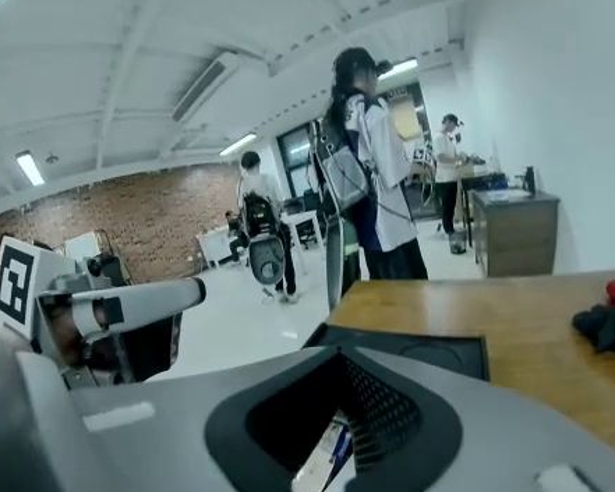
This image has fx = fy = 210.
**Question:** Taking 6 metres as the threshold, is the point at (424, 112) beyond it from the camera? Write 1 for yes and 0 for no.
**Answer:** 0

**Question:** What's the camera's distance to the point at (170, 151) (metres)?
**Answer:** 4.074

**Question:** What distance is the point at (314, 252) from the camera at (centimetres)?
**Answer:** 364.4

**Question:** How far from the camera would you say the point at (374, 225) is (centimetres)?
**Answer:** 82.2

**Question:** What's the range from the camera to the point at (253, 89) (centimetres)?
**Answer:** 268.8

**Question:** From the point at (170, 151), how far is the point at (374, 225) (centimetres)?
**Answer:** 500.9

